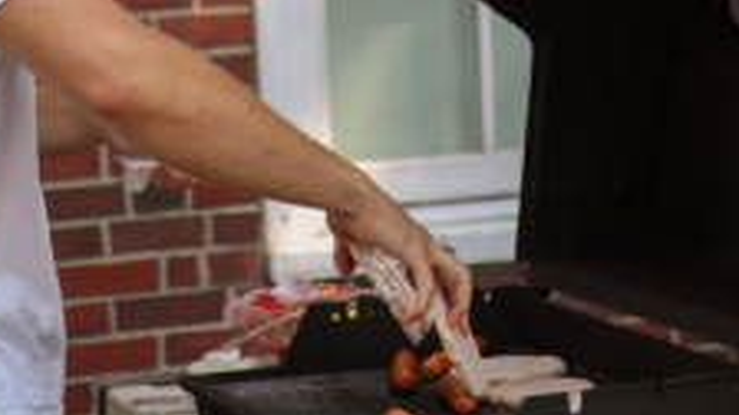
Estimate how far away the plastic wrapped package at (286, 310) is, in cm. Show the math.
Endpoints: (225, 326), (363, 288)
Physical size ~ 24.4 cm
Size in the image = sqrt((363 - 225)**2 + (326 - 288)**2) = 143 px
Focal length ~ 1790 px
Distance from the camera = focal length * physical size / size in the image = 1790 * 24.4 / 143 = 305.4 cm
